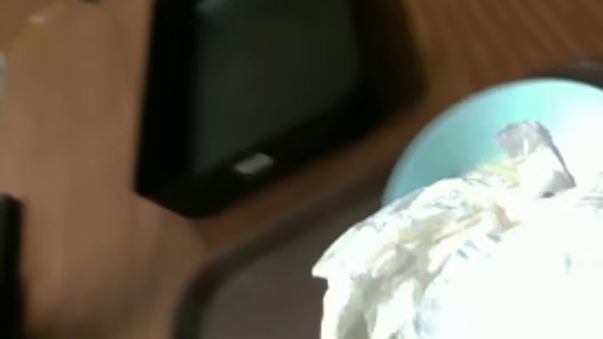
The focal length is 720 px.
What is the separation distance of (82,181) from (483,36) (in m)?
0.366

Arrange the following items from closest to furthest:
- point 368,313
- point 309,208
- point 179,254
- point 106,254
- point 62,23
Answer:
point 368,313 → point 309,208 → point 179,254 → point 106,254 → point 62,23

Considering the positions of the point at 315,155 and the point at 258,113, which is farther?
the point at 258,113

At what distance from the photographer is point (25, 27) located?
0.934m

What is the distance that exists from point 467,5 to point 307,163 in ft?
0.484

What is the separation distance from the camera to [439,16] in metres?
0.481

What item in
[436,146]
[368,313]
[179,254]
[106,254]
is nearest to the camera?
[368,313]

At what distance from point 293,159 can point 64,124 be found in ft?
1.108

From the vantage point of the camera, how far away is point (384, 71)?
48.3 centimetres

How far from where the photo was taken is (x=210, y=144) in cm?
54.5

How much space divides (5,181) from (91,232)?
199mm

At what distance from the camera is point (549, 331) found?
81mm

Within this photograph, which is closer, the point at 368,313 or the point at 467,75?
the point at 368,313

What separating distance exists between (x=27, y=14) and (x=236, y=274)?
0.643 metres

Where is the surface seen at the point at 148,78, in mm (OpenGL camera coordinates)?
(-127, 75, -580)

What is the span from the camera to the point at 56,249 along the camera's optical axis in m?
0.590

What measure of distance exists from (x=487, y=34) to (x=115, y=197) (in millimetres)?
319

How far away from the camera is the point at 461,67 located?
1.457 feet

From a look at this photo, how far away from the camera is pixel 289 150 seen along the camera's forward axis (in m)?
0.458

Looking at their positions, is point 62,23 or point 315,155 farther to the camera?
point 62,23

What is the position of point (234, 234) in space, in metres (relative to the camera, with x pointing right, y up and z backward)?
(-0.045, -0.043, -0.476)

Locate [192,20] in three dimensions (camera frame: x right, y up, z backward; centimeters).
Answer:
(-10.3, 14.0, -66.1)

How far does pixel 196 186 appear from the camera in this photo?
18.64 inches
